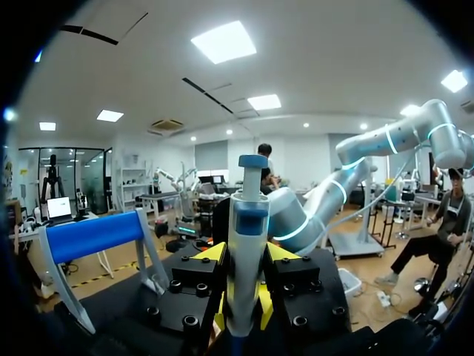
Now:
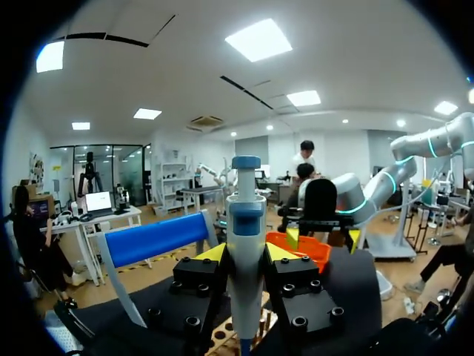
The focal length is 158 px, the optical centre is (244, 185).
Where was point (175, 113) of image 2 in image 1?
[137, 116]
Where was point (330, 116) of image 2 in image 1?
[291, 120]
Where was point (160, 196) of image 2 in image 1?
[120, 203]
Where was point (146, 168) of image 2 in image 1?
[107, 174]
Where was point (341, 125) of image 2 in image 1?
[301, 129]
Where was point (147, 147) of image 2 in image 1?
[109, 151]
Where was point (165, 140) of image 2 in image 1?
[126, 144]
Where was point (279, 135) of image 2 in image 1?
[239, 139]
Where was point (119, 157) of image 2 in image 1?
[82, 162]
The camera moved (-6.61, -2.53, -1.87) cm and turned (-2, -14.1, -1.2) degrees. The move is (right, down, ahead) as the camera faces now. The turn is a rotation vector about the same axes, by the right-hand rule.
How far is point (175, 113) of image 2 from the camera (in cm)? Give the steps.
In image 1: (137, 116)
Lens distortion: too large to triangulate
Depth by eye ≈ 328.2 cm
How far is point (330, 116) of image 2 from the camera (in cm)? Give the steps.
In image 1: (291, 120)
Lens distortion: too large to triangulate
Depth by eye ≈ 335.5 cm
